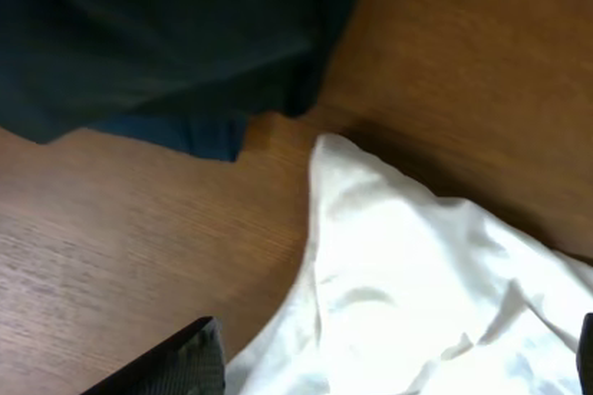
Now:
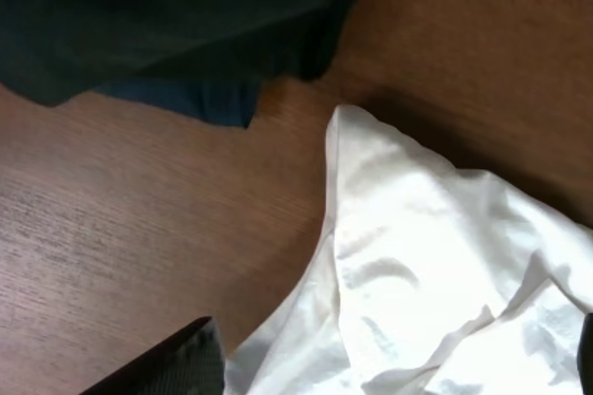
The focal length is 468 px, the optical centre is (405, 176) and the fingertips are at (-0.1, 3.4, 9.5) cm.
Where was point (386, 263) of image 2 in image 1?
[367, 289]
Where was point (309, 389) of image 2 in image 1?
out of view
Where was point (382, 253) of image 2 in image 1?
[363, 279]
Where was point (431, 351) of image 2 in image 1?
[411, 377]
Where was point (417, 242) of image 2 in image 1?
[397, 267]
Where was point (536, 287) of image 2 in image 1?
[513, 313]
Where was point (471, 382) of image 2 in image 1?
out of view
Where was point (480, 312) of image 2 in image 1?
[459, 340]
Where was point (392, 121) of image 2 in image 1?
[374, 150]
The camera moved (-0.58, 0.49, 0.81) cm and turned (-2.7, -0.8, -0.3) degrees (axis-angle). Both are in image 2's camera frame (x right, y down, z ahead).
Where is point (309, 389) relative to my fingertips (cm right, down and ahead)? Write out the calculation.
In image 1: out of view, so can't triangulate
Estimated depth ≈ 25.4 cm
Right of the camera ≈ -5.3 cm
Down from the camera ≈ 11.7 cm
From the fingertips = (right, down, depth) − fingertips = (-5.3, 11.7, 25.4) − (-0.1, 3.4, 9.5) = (-5.2, 8.3, 15.9) cm
Would closing now pinch that exact spot? no
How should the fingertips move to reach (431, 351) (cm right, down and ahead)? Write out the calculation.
In image 1: (411, 377)
Lens distortion: small, but there's too little parallax to triangulate reliably
Estimated depth ≈ 25.7 cm
Right of the camera = (x − centre x) × depth / focal length = (431 − 405) × 25.7 / 468 = 1.4 cm
Down from the camera = (y − centre y) × depth / focal length = (351 − 176) × 25.7 / 468 = 9.6 cm
From the fingertips = (right, down, depth) − fingertips = (1.4, 9.6, 25.7) − (-0.1, 3.4, 9.5) = (1.5, 6.2, 16.2) cm
Would closing now pinch that exact spot? no
